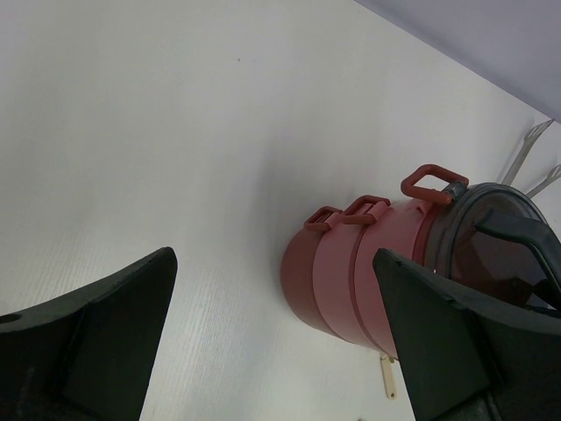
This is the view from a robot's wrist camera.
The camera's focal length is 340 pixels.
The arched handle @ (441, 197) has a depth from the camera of 9.3 inches.
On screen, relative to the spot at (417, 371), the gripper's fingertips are higher.
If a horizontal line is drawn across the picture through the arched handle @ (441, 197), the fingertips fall below it.
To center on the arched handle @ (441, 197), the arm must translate right.
